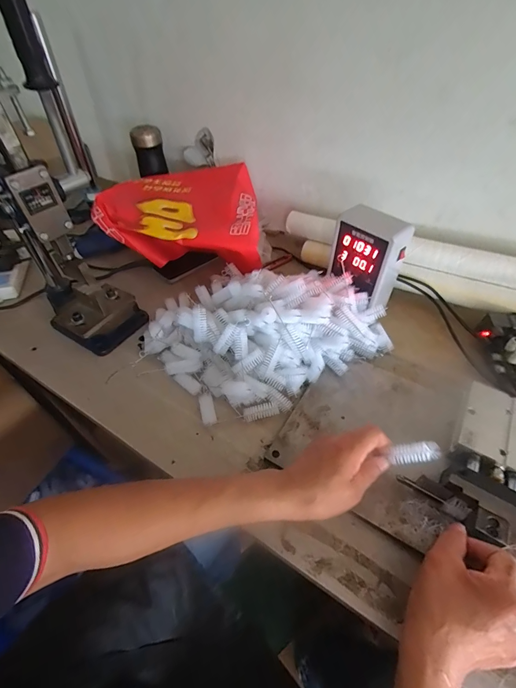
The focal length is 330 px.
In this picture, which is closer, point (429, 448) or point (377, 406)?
point (429, 448)

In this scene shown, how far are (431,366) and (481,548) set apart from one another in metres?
0.292

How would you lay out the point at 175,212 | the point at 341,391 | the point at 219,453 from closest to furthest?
the point at 219,453 → the point at 341,391 → the point at 175,212

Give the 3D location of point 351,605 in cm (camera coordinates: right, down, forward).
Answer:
(9.6, 26.9, 33.7)

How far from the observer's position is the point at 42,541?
296mm

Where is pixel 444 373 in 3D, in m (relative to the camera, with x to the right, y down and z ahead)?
(0.309, 0.049, 0.543)

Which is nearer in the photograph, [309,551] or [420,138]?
[309,551]

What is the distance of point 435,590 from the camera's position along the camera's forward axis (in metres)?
0.292

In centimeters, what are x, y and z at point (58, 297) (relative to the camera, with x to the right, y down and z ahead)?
(-38.1, -8.8, 62.5)

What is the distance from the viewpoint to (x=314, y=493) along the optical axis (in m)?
0.342

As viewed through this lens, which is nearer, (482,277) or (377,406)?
(377,406)

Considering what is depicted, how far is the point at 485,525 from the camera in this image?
0.341 meters

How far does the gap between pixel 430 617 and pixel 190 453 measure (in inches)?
12.09

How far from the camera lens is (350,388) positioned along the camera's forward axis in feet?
1.672

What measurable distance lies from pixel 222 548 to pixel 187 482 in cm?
21.2

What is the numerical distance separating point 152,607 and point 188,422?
248 millimetres

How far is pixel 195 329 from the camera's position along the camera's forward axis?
1.663 ft

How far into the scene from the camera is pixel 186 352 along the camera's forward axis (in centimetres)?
53.4

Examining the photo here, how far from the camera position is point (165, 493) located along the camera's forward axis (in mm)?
339

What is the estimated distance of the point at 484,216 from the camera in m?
0.594

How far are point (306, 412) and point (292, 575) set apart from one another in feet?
0.796

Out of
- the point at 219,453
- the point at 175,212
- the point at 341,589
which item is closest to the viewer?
the point at 341,589

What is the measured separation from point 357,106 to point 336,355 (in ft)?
1.452
